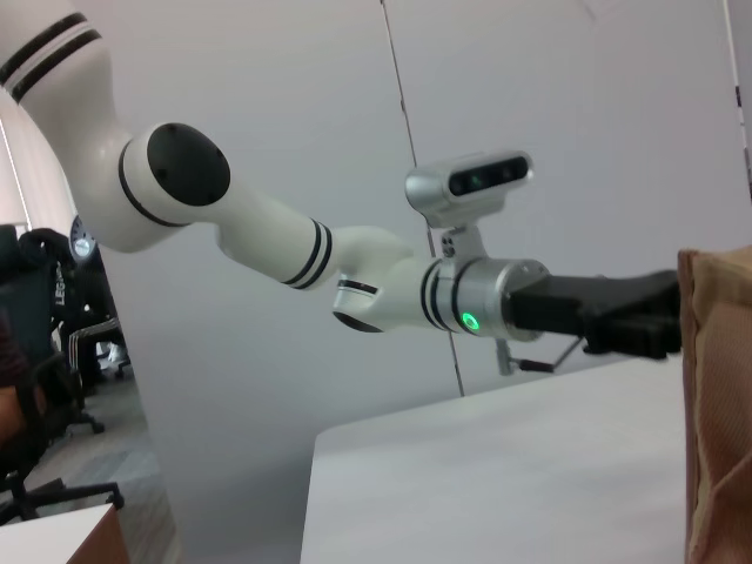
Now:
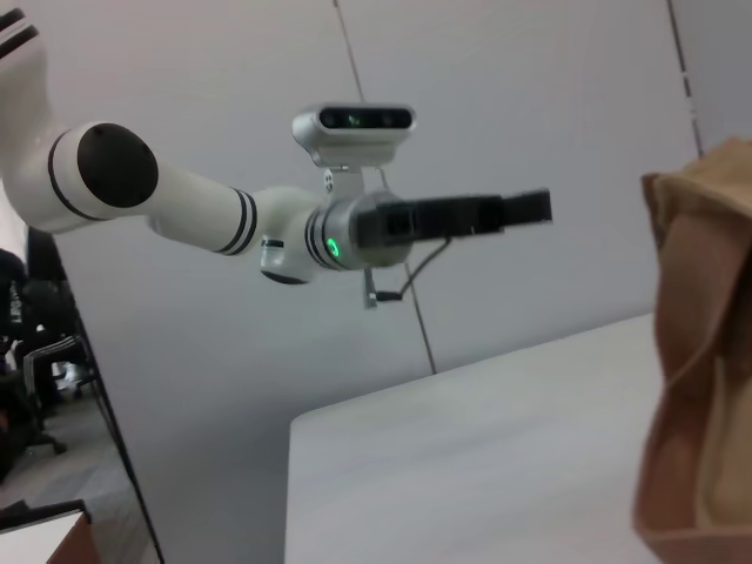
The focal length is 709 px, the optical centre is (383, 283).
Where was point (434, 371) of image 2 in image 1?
[462, 394]
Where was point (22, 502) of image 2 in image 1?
[59, 480]
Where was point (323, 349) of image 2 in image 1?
[352, 367]
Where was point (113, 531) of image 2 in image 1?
[143, 516]
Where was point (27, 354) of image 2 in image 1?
[72, 333]
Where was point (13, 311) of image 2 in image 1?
[57, 293]
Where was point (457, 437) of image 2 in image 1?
[480, 473]
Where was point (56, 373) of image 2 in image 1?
[100, 352]
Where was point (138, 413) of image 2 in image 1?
[167, 419]
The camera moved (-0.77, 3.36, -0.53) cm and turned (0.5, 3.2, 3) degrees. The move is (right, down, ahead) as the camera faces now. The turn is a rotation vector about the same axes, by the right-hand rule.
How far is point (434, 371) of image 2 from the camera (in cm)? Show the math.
Same point in image 1: (462, 394)
Lens distortion: small
Corrected for the turn = (462, 394) rotated by (-0.5, -3.2, -3) degrees = (428, 397)
Parallax in y = 397 - 371 = 26 px
Pixels from centre = 397 - 283 = 114 px
Depth = (focal length * move down - pixels from centre * move ahead) / parallax = (709 * 3.36 - 114 * (-0.53)) / 26 = (2382.24 - (-60.42)) / 26 = 2442.66 / 26 = 93.9 cm
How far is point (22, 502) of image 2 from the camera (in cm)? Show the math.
Same point in image 1: (59, 480)
Lens distortion: small
Corrected for the turn = (59, 480) rotated by (-0.5, -3.2, -3) degrees = (20, 510)
Parallax in y = 510 - 502 = 8 px, too small to triangulate
Depth ≈ 301.4 cm
